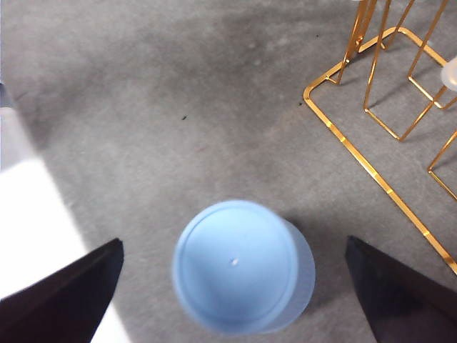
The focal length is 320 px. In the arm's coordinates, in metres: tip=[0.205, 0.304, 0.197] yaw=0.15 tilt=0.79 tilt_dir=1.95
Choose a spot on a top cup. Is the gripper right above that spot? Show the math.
Top cup: pixel (239, 264)
Going straight down, the gripper lands at: (258, 265)
Gap right in the picture ~ -0.011 m
Gap up in the picture ~ 0.001 m
Picture right, in the arm's axes = (cos(yaw), sin(yaw)) = (cos(0.15), sin(0.15)) = (0.989, 0.149)
Picture up, in the arm's axes = (-sin(yaw), cos(yaw)) = (-0.149, 0.989)
Move = gap right * picture right + gap up * picture up = -0.011 * (0.989, 0.149) + 0.001 * (-0.149, 0.989) = (-0.011, -0.001) m
Target = tip + move = (0.205, 0.304) + (-0.011, -0.001) = (0.194, 0.303) m
Length of the move = sqrt((-0.011)**2 + (-0.001)**2) = 0.011 m
Lined up (within 0.02 m)? 0.011 < 0.02, so yes
